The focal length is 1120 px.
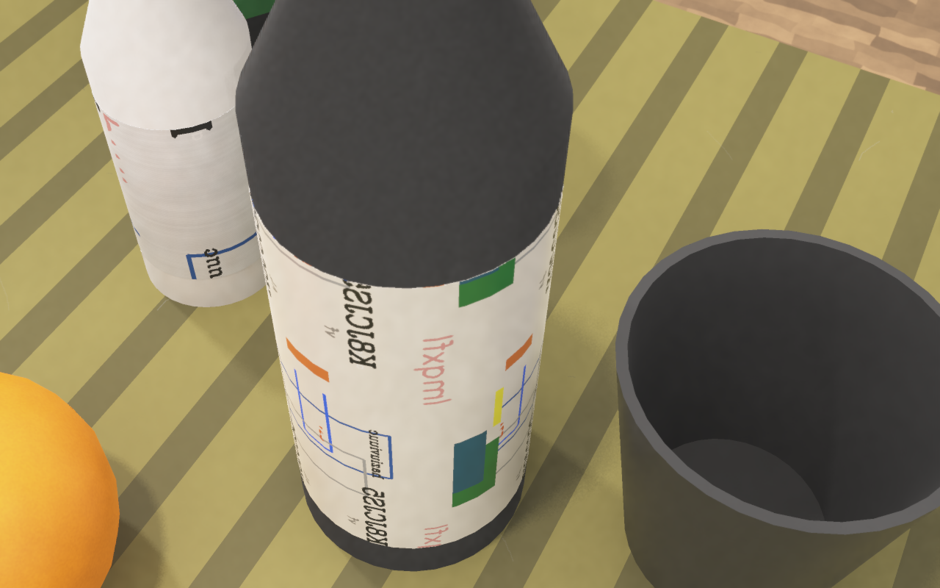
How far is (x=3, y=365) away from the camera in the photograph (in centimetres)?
36.7

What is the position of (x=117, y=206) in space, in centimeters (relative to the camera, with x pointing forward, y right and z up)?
(41.3, -13.0, 3.2)

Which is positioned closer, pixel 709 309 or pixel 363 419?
pixel 363 419

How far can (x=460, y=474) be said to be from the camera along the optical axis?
0.943 feet

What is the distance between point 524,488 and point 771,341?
8.6 cm

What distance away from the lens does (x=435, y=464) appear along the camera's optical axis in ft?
0.917

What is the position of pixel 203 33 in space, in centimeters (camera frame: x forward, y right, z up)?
(30.8, -7.3, 7.2)

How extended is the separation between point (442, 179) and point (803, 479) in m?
0.192

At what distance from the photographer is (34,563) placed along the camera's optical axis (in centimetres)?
26.5

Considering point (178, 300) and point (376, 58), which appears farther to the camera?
point (178, 300)

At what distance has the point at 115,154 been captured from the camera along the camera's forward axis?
33.9 centimetres

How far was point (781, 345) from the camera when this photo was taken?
32.3 centimetres

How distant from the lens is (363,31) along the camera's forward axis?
0.194 m

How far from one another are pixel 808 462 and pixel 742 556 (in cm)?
8.2

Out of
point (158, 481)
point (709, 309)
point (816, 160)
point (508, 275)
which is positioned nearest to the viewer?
point (508, 275)

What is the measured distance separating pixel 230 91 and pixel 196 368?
0.318 ft

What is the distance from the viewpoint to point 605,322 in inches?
15.17
